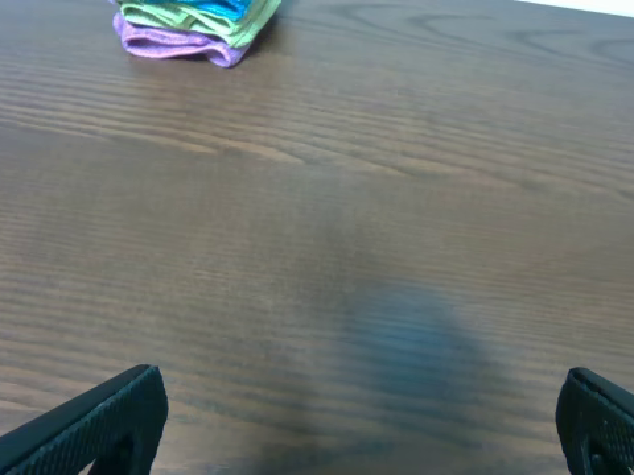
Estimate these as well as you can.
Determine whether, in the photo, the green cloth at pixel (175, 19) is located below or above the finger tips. Above.
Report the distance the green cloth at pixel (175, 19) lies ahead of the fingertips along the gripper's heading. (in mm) Roughly 312 millimeters.
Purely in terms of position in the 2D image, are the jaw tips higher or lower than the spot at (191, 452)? Higher.
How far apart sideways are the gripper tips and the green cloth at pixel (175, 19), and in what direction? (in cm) 14.7 centimeters to the left.
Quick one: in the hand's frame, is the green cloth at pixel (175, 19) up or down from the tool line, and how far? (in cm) 8.0 centimeters up.
